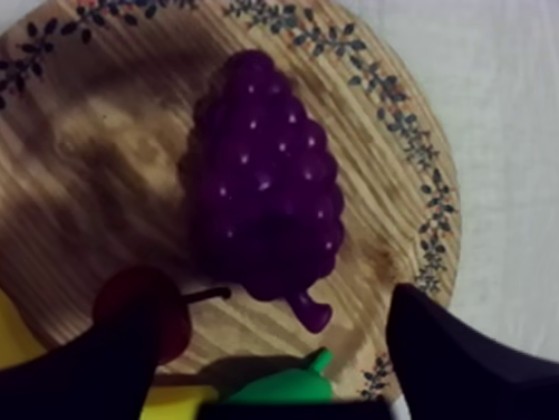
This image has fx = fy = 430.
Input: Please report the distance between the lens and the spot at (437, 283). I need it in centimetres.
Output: ~26.6 cm
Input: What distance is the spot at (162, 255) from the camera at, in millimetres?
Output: ~225 mm
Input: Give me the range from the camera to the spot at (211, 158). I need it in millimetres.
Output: ~186 mm
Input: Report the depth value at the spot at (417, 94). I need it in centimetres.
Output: ~24.1 cm
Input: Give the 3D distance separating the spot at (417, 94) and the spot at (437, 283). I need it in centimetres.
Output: ~12.0 cm
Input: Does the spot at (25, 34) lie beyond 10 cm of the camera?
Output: yes
